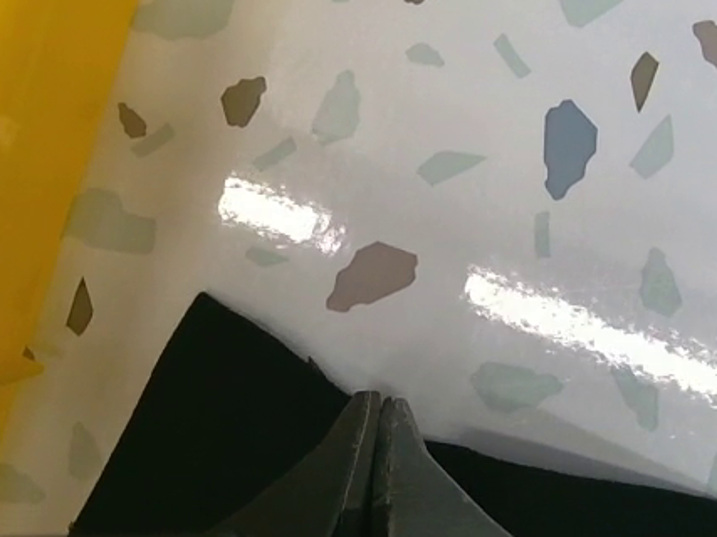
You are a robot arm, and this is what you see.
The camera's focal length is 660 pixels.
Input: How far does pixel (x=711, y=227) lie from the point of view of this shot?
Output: The camera is 14.4 centimetres from pixel (x=711, y=227).
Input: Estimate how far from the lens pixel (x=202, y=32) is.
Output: I'd say 15.2 centimetres.
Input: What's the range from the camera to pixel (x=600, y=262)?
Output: Somewhere near 14.7 centimetres.
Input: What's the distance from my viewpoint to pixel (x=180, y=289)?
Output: It's 15.5 centimetres away.
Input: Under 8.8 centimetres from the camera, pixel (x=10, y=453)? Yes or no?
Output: no
